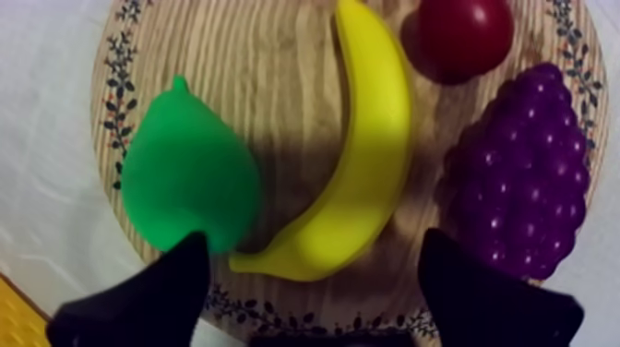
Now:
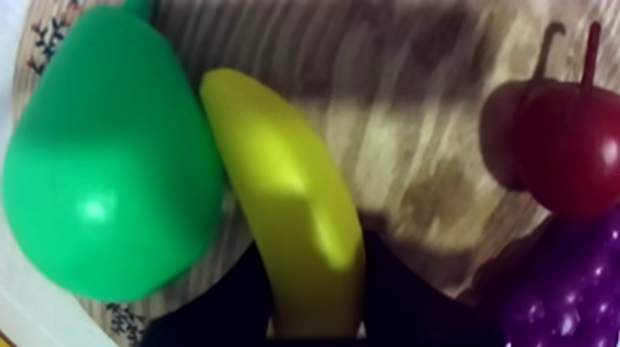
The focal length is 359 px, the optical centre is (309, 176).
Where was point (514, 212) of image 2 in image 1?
[455, 103]
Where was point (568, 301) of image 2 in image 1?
[513, 139]
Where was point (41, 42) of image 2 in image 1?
[114, 47]
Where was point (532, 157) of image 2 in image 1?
[429, 37]
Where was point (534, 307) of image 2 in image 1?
[488, 155]
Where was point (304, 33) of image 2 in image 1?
[274, 14]
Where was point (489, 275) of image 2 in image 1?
[455, 158]
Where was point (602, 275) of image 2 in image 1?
[537, 114]
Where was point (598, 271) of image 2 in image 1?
[531, 113]
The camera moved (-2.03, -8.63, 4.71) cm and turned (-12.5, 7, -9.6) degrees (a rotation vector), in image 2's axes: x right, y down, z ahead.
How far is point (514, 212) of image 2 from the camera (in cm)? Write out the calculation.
Same point in image 1: (455, 103)
Lens distortion: too large to triangulate
Depth: about 13.9 cm
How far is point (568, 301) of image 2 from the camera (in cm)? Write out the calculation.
Same point in image 1: (513, 139)
Lens distortion: too large to triangulate
Depth: about 10.9 cm
